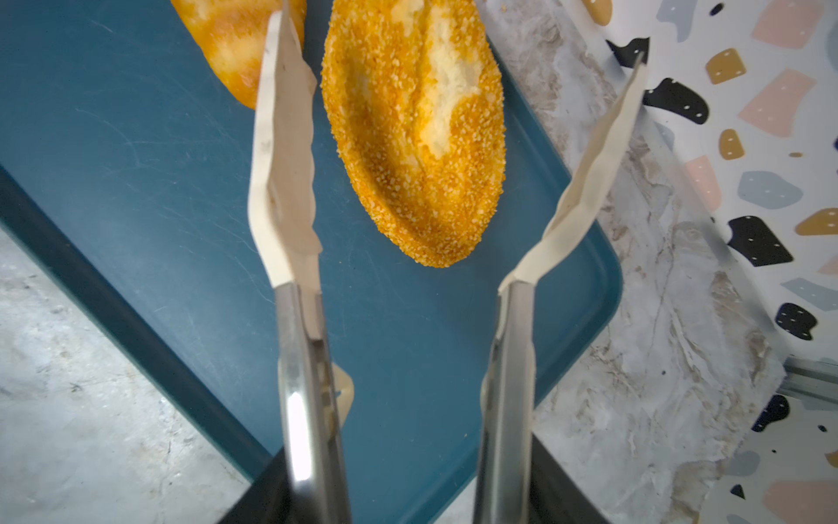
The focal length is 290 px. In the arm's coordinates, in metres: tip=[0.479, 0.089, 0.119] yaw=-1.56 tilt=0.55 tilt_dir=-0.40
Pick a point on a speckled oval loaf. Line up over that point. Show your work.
Speckled oval loaf: pixel (411, 75)
Spot straight below the gripper: (373, 350)
Gap right in the image ≈ 0.008 m
Gap up in the image ≈ 0.127 m
Image right, in the arm's axes = (cos(yaw), sin(yaw)) = (cos(-1.56), sin(-1.56)) = (0.011, -1.000)
Image up, in the arm's axes = (-sin(yaw), cos(yaw)) = (1.000, 0.011)
Move = gap right · image right + gap up · image up = 0.008 · (0.011, -1.000) + 0.127 · (1.000, 0.011) = (0.127, -0.007) m
Target = tip + move = (0.479, 0.089) + (0.127, -0.007) = (0.606, 0.082) m
Distance to move = √(0.127² + (-0.007)²) = 0.127 m
Lined up to begin with (within 0.02 m)? 0.127 ≥ 0.02, so no
